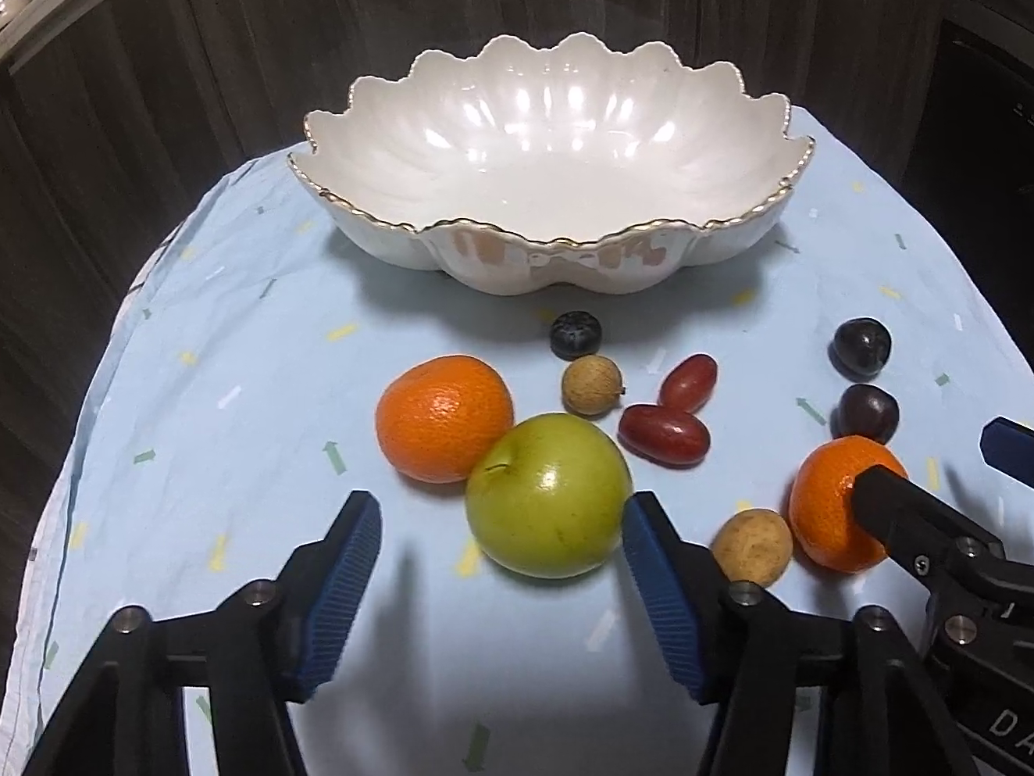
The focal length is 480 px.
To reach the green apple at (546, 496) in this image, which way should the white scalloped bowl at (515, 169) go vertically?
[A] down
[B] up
[A]
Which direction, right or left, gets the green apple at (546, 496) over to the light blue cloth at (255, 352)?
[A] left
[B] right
[A]
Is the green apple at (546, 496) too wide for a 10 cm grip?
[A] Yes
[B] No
[B]
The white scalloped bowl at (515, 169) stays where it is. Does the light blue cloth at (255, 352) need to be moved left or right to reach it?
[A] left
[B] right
[B]
